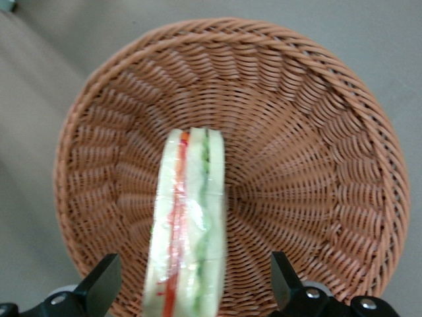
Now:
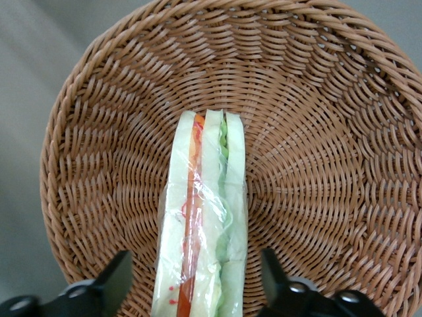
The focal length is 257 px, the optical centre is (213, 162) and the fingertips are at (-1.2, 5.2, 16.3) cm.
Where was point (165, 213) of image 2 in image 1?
[154, 221]
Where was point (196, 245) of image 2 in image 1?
[179, 248]
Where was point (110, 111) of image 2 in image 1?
[110, 131]
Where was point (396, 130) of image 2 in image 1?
[357, 140]
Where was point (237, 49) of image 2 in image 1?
[217, 72]
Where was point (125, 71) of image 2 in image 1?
[120, 97]
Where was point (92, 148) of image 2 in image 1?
[96, 163]
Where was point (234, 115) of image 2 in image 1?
[215, 131]
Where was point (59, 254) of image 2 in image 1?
[73, 256]
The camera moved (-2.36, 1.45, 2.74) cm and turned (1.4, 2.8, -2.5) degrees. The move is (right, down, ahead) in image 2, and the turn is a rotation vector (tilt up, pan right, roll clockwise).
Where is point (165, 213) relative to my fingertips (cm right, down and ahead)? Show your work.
In image 1: (154, 221)
Lens distortion: small
Corrected for the turn = (154, 221) rotated by (-1.4, -2.8, 2.5) degrees = (138, 225)
Shift in x = 138 − 165 = -27 px
Pixels from centre = 138 − 213 = -75 px
Depth = (focal length × move right − pixels from centre × move ahead) / shift = (257 × (-2.36) − (-75) × 2.74) / (-27) = (-606.52 − (-205.5)) / (-27) = -401.02 / (-27) = 14.9 cm
Right of the camera = (x − centre x) × depth / focal length = (165 − 213) × 14.9 / 257 = -2.8 cm
Down from the camera = (y − centre y) × depth / focal length = (213 − 162) × 14.9 / 257 = 3.0 cm
From the fingertips = (right, down, depth) − fingertips = (-2.8, 3.0, 14.9) − (-1.2, 5.2, 16.3) = (-1.6, -2.2, -1.4) cm
Between the fingers? no
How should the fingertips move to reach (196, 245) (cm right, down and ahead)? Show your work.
In image 1: (179, 248)
Lens distortion: small
Corrected for the turn = (179, 248) rotated by (-1.4, -2.8, 2.5) degrees = (162, 254)
Shift in x = 162 − 196 = -34 px
Pixels from centre = 162 − 213 = -51 px
Depth = (focal length × move right − pixels from centre × move ahead) / shift = (257 × (-2.36) − (-51) × 2.74) / (-34) = (-606.52 − (-139.74)) / (-34) = -466.78 / (-34) = 13.7 cm
Right of the camera = (x − centre x) × depth / focal length = (196 − 213) × 13.7 / 257 = -0.9 cm
Down from the camera = (y − centre y) × depth / focal length = (245 − 162) × 13.7 / 257 = 4.4 cm
From the fingertips = (right, down, depth) − fingertips = (-0.9, 4.4, 13.7) − (-1.2, 5.2, 16.3) = (0.3, -0.8, -2.6) cm
Between the fingers? maybe
